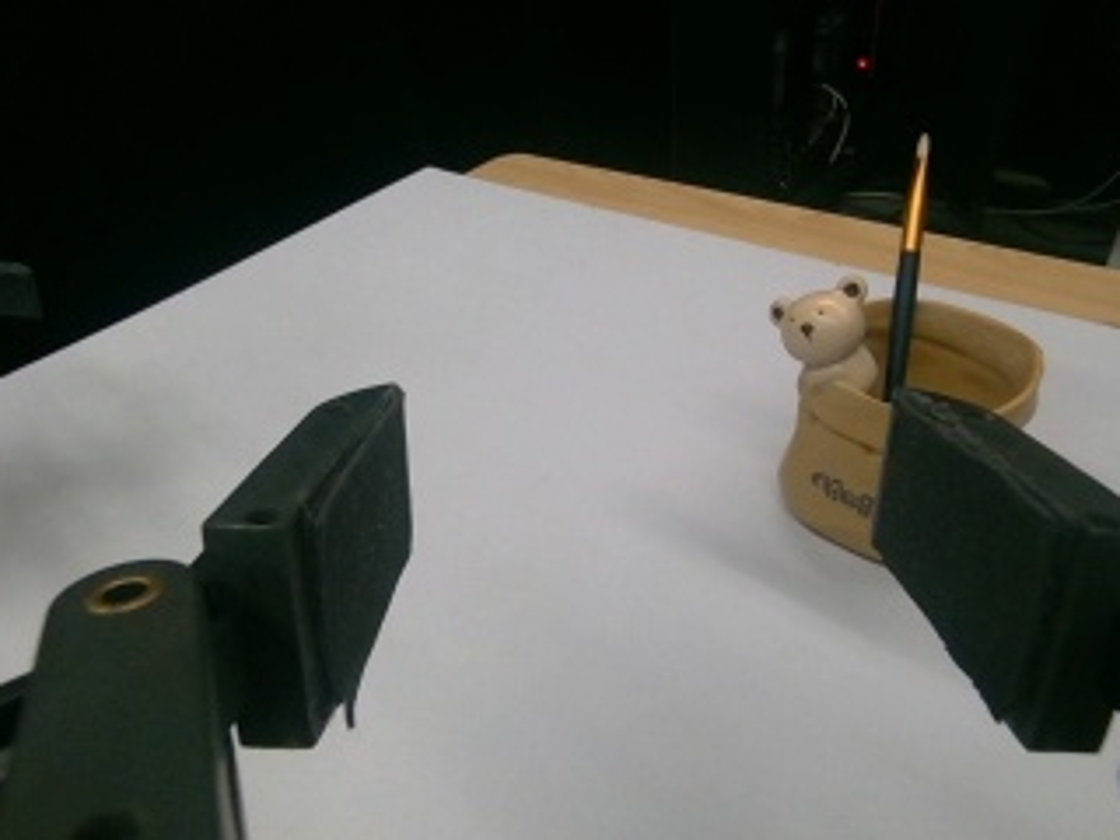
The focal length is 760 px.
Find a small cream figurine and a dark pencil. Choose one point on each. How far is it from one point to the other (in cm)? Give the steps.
Small cream figurine: pixel (817, 320), depth ≈ 25.0 cm
Dark pencil: pixel (908, 281), depth ≈ 27.4 cm
Gap across the image ≈ 4.4 cm
Depth gap = 27.4 − 25.0 = 2.4 cm
Total distance = √(gap across the image² + depth gap²) = √(4.4² + 2.4²) = 5.0 cm
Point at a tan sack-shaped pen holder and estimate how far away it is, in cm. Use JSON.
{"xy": [974, 358], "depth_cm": 28.3}
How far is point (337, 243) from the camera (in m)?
0.594
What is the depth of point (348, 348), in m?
0.471
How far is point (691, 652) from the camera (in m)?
0.275
